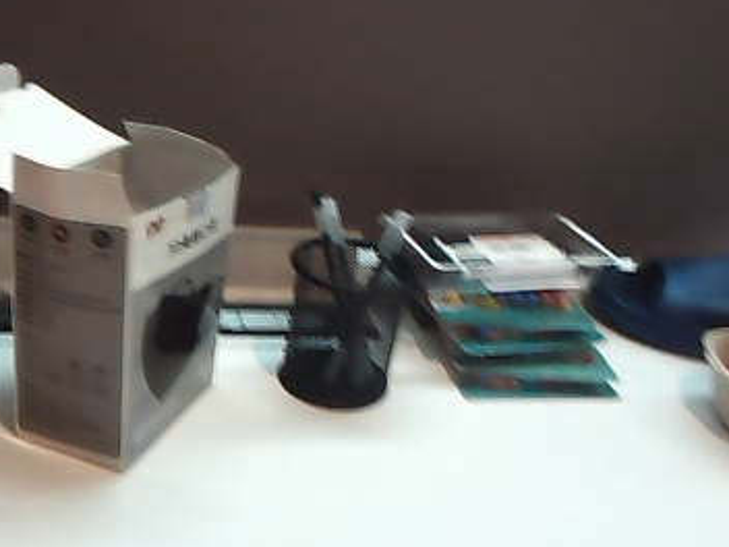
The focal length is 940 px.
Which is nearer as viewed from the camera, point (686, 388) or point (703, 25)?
point (686, 388)

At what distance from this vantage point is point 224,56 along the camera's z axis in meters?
0.755

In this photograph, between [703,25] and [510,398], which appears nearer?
[510,398]

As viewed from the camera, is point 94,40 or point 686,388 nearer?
point 94,40

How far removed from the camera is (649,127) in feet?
2.880

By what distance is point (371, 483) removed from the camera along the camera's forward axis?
1.970 feet

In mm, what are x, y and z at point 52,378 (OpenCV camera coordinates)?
(-187, 63, 556)

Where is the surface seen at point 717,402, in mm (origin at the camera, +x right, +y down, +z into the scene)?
(262, 96, 727)

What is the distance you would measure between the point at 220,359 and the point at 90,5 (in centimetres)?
29.2

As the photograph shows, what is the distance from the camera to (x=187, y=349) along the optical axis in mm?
605

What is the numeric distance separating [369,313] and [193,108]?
24.6 centimetres

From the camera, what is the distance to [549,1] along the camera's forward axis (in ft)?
2.616

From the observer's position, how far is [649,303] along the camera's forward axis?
0.840 meters

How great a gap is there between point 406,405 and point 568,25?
360 millimetres

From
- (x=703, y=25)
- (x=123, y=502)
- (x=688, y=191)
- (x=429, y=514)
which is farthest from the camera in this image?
(x=688, y=191)

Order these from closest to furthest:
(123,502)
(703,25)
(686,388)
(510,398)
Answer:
(123,502)
(510,398)
(686,388)
(703,25)

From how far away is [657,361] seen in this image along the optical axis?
81.4 cm

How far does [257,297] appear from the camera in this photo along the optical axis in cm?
80.7

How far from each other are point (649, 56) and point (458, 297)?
0.288 m

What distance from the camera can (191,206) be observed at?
21.77 inches

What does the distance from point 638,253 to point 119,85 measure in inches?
20.70

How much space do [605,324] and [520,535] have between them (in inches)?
12.89

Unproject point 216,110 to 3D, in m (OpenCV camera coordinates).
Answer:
(-0.124, -0.136, 0.774)
